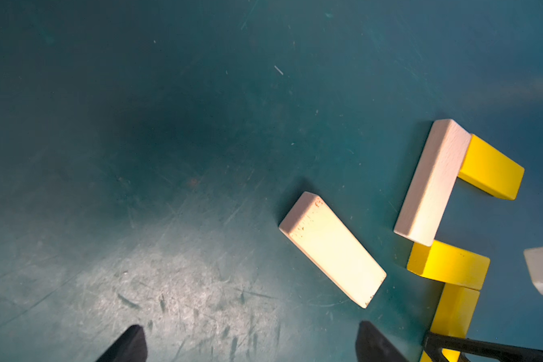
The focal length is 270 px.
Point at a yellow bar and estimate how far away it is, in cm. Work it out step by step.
Position in the image: (490, 170)
Edge pixels: (482, 189), (501, 153)
Apparent size = √((501 - 482)² + (189 - 153)²) = 41 px
Actual size ≈ 3.3 cm
Depth = focal length · actual size / apparent size = 270 · 3.3 / 41 = 21.7 cm
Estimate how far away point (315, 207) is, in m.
0.162
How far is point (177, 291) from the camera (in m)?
0.148
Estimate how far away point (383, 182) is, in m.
0.196
